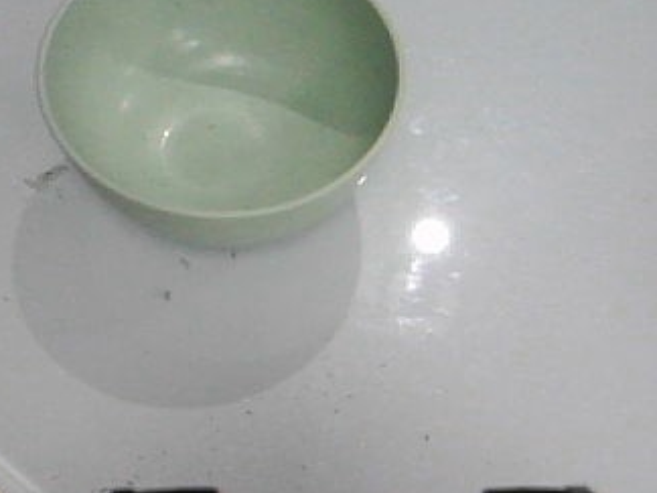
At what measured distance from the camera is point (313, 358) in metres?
0.377

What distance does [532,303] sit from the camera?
0.396m

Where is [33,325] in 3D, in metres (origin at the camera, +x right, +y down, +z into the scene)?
(-0.112, 0.030, 0.377)

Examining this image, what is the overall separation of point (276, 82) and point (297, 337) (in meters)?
0.116

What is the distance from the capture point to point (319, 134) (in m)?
0.419

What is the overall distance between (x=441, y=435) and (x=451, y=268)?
0.234ft

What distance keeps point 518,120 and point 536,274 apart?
0.257 ft

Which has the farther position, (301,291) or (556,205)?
(556,205)

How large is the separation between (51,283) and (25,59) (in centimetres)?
11.4

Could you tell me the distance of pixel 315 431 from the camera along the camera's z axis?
36.2cm

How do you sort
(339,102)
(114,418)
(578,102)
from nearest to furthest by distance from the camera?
(114,418), (339,102), (578,102)

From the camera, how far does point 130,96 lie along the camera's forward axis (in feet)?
1.339

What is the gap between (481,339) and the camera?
1.265 feet

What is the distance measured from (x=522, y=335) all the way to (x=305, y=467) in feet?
0.330

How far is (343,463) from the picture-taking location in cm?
35.6

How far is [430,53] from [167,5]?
0.405 ft

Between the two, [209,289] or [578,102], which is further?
[578,102]

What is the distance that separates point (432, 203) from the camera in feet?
1.368

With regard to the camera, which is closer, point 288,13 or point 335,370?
point 335,370

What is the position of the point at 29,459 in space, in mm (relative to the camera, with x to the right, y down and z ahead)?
(-106, 75, 351)

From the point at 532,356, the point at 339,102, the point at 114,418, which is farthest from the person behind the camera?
the point at 339,102

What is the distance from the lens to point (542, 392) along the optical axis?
14.78 inches

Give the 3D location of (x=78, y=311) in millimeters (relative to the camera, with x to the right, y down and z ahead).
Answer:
(-96, 25, 381)
